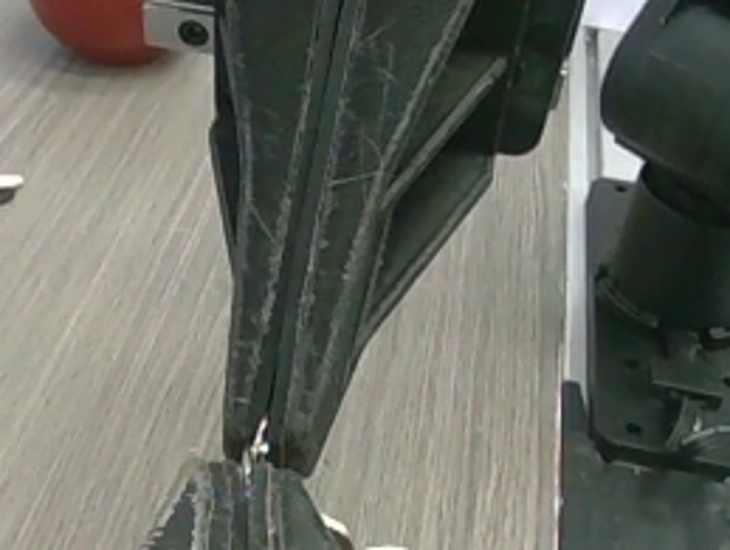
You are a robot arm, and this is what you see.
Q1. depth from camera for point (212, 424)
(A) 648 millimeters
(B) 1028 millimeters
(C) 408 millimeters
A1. C

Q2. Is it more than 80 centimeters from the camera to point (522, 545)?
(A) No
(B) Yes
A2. A

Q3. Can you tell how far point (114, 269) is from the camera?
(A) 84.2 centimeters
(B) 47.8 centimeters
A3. B

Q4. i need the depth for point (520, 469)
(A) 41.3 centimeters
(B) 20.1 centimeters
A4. A

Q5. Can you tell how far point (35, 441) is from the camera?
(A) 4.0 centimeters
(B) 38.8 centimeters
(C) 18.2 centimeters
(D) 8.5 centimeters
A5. B

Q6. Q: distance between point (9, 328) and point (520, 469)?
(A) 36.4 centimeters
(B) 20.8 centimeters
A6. B

